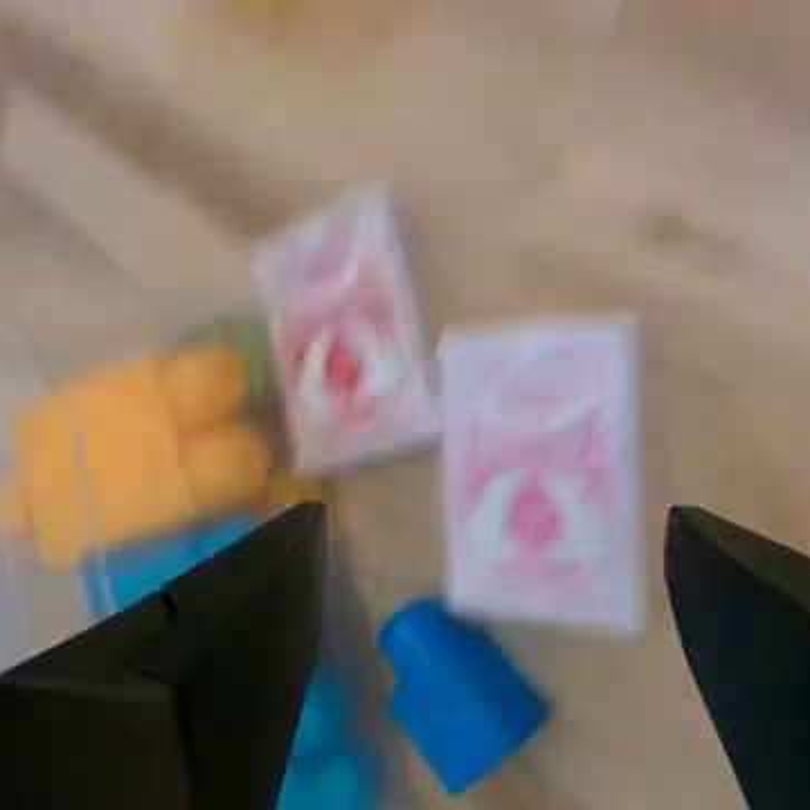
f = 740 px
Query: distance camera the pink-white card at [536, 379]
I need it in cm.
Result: 22.9 centimeters
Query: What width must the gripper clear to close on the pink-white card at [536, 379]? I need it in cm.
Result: 6.5 centimeters
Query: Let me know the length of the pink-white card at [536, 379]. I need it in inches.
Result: 3.7 inches
